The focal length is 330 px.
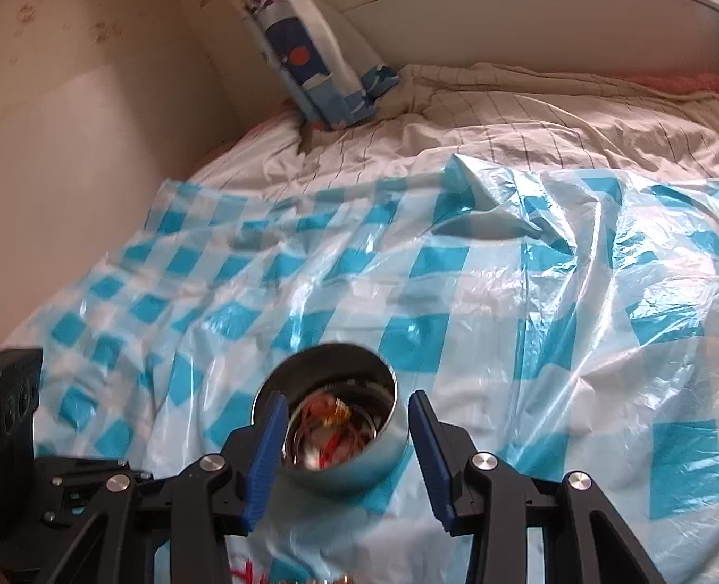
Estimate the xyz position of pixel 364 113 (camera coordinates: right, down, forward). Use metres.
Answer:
(0.015, -0.484, 0.789)

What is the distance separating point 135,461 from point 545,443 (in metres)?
0.369

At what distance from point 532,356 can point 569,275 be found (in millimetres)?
94

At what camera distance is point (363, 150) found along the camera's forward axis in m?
0.665

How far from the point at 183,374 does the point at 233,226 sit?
0.330 m

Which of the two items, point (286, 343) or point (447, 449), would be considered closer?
point (447, 449)

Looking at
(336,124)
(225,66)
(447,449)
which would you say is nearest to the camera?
(447,449)

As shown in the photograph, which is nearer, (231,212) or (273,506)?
(273,506)

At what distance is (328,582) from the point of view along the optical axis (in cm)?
13.1

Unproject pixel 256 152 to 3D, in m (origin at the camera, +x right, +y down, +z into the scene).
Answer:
(-0.243, -0.338, 0.709)

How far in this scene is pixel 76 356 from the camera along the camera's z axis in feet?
1.132

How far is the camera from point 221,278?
48.0 centimetres

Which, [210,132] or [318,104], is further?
[210,132]

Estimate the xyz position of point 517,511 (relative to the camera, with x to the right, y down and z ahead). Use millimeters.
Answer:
(36, 48, 54)

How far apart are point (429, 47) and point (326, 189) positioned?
59.3cm

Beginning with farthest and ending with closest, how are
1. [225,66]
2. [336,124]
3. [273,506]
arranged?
[225,66] > [336,124] > [273,506]

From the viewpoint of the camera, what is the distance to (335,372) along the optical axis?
239 mm

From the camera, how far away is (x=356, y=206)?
0.501 meters

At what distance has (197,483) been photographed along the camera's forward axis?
6.1cm

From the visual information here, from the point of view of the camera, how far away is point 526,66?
2.093ft

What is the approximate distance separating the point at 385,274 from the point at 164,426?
267 mm

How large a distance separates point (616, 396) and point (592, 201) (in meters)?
0.231

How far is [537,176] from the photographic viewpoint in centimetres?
37.1
